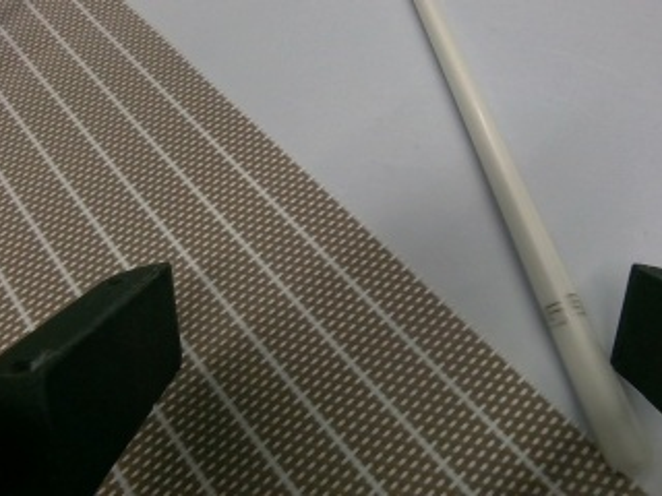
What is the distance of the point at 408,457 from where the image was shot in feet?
0.30

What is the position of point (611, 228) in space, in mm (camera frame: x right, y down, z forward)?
(70, -5, 108)

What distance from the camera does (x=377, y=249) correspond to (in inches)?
4.39

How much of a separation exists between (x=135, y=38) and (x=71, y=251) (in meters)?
0.08

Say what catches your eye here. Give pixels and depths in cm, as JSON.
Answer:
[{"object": "brown woven placemat", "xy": [230, 311], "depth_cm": 10.9}, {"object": "single chopstick", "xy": [522, 220], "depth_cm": 11.1}]

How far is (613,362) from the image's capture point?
0.306 ft

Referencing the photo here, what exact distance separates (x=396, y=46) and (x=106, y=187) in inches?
3.79

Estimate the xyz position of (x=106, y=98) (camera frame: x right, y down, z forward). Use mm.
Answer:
(-70, -47, 143)

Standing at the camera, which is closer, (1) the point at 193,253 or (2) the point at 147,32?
(1) the point at 193,253

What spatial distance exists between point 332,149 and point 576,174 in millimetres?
66

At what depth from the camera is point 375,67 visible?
138 millimetres

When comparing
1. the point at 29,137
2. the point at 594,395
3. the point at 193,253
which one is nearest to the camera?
the point at 594,395

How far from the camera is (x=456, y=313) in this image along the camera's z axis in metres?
0.10

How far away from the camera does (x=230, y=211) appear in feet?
0.40

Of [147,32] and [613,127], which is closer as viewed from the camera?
[613,127]

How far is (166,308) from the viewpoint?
0.08 meters

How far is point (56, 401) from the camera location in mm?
58
